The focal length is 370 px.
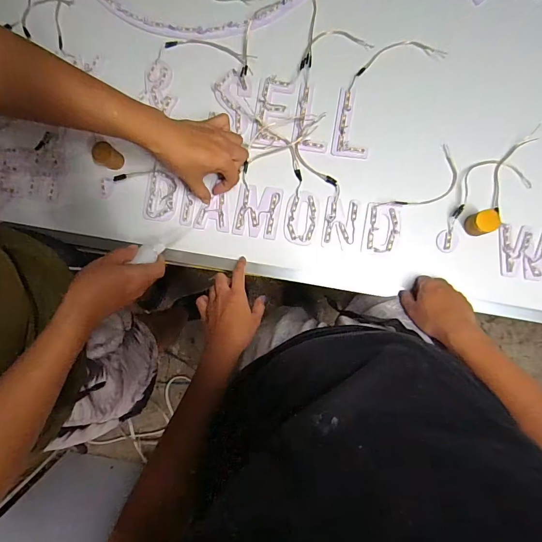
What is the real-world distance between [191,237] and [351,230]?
255 millimetres

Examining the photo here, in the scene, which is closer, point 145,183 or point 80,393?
point 80,393

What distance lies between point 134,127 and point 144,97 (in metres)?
0.200

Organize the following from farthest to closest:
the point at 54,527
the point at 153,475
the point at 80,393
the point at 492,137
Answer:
the point at 54,527, the point at 492,137, the point at 80,393, the point at 153,475

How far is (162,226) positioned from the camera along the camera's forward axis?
1.944 feet

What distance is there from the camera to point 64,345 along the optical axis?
0.414 meters

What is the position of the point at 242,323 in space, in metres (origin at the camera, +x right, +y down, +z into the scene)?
(-0.040, 0.071, 0.506)

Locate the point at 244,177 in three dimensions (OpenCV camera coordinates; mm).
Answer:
(-42, -149, 588)

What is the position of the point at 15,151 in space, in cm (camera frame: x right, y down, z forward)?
(-42.4, -19.8, 61.2)

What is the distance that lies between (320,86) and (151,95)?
0.274 meters

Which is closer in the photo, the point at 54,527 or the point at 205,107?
the point at 205,107

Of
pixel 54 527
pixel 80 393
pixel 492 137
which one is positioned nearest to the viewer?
pixel 80 393

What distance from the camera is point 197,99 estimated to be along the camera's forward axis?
59.9 centimetres

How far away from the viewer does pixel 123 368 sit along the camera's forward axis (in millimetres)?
629

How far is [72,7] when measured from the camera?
0.621m

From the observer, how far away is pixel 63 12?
0.622m

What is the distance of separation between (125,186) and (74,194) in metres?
0.087

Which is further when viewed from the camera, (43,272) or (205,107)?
(205,107)

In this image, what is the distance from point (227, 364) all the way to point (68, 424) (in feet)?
0.855

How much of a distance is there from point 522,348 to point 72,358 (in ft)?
4.791

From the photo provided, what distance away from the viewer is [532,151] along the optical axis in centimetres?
55.9

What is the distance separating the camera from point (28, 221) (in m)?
0.603

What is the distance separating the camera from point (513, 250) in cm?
55.5
